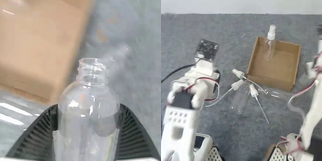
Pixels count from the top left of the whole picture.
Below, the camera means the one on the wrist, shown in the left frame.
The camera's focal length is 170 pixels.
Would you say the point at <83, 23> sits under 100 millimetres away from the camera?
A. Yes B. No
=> B
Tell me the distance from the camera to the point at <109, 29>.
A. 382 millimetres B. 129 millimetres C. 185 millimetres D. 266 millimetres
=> D
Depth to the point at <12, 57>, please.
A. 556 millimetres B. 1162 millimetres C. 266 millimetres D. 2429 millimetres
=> C
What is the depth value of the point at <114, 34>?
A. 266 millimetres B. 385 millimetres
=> A
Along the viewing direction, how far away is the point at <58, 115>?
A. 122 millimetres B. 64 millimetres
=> A
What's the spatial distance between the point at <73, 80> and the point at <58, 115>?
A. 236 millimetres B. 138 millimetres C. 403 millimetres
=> B
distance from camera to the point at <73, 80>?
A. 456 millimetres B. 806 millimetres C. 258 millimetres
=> C
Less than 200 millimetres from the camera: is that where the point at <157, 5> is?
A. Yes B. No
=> B
